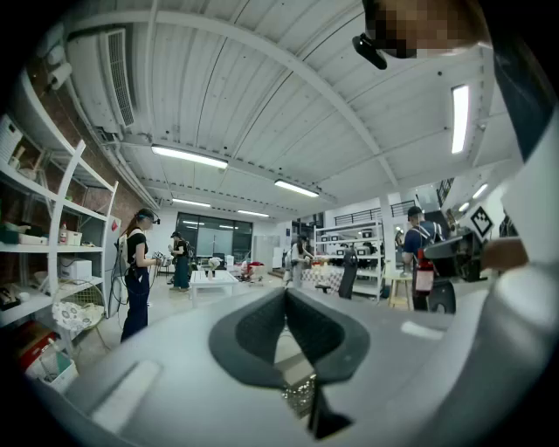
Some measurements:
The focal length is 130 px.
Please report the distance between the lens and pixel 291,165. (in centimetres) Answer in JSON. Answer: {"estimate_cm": 257}
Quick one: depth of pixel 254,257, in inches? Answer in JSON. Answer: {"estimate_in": 201}
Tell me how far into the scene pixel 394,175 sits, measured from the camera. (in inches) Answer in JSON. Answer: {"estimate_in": 94}
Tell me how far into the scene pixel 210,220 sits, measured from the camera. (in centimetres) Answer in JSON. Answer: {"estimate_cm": 464}
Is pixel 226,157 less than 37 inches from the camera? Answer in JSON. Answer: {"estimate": false}
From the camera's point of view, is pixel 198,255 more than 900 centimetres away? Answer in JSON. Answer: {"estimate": false}
